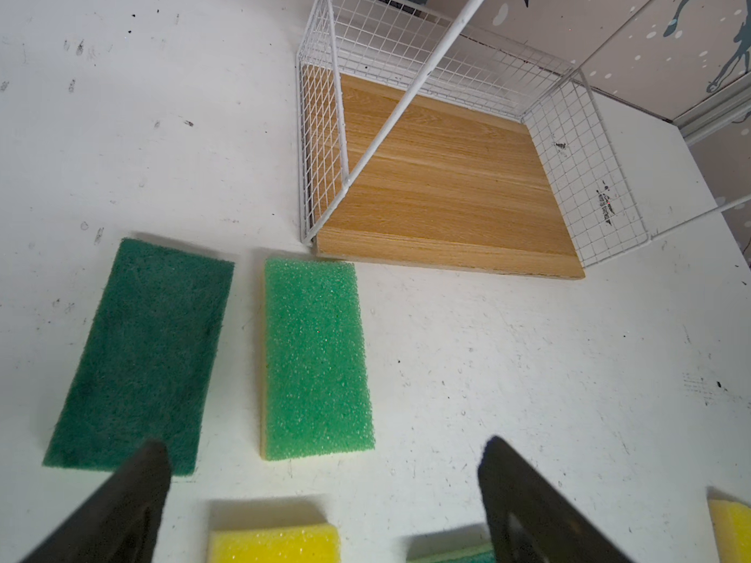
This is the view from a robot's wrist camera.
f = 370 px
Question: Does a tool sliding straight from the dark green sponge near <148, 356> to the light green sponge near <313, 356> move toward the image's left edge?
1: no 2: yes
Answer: 1

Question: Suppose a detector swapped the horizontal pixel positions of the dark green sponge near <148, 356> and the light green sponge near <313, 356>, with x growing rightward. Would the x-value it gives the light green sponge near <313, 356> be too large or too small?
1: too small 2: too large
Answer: 1

